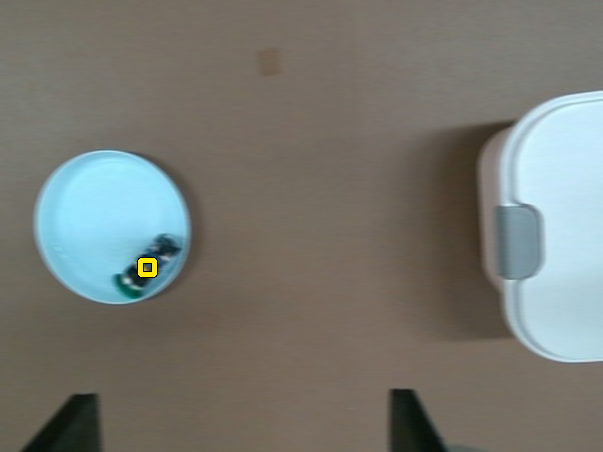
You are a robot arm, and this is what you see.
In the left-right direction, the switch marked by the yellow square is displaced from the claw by 5.6 in to the left.
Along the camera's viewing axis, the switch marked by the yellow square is 22.2 in out.
